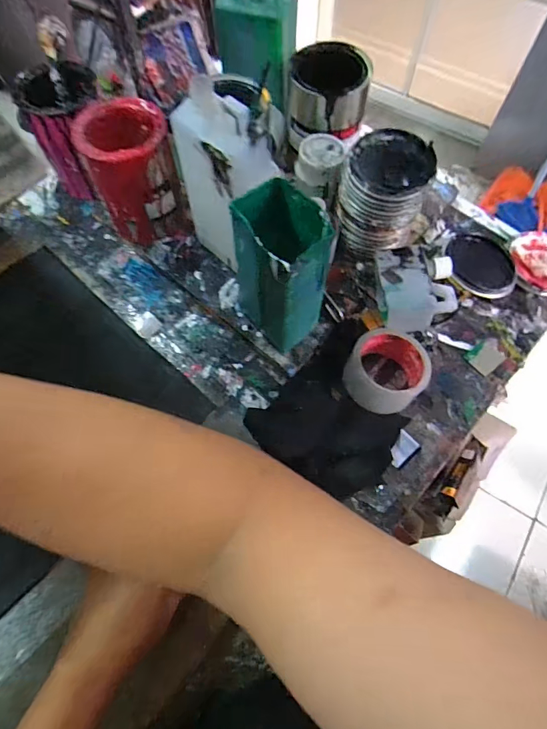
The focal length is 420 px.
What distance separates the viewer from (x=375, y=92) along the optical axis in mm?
2063

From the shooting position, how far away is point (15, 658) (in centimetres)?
41.3

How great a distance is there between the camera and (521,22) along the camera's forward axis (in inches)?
56.40

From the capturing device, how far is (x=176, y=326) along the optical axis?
0.571 m

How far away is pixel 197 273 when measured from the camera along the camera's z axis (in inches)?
23.15

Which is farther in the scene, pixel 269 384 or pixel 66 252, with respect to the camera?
pixel 66 252

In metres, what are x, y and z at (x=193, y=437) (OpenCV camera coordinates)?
(-0.045, 0.042, 0.240)

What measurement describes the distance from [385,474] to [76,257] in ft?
1.703

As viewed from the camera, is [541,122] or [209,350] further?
[541,122]

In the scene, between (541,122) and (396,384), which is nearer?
(396,384)

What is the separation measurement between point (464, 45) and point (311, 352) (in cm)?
179.0

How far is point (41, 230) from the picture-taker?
0.631m

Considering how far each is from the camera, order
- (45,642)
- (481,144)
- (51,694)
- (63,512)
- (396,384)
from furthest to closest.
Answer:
(481,144) > (396,384) > (45,642) > (51,694) > (63,512)

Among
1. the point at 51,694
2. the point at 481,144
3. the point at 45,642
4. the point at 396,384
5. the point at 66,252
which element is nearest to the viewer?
the point at 51,694

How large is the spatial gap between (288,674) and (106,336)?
0.468m

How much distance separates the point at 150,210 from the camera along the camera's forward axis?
558 millimetres

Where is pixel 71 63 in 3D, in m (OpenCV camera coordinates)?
(-0.270, -0.402, 0.562)

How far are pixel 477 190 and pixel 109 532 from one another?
6.750 ft

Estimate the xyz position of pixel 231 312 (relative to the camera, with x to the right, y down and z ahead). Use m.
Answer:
(-0.056, -0.069, 0.562)

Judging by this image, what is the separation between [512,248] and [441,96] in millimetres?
1610

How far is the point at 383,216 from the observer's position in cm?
50.8

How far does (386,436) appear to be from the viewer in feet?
1.623

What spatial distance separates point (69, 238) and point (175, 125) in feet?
0.926
